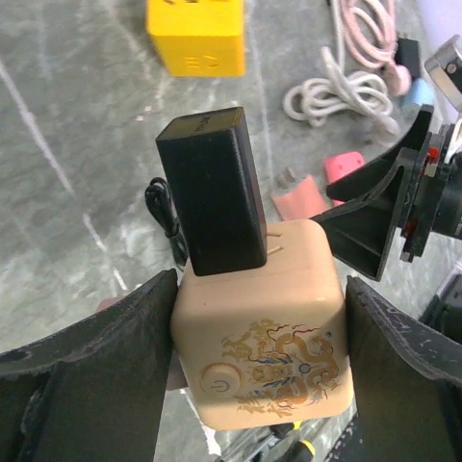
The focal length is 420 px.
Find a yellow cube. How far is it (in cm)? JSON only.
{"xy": [193, 26], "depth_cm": 26.1}
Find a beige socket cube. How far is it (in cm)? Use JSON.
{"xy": [258, 318], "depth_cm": 12.7}
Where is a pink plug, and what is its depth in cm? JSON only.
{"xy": [341, 164], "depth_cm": 44.0}
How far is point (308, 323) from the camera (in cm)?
12.7
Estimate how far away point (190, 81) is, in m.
0.33
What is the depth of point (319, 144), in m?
0.44
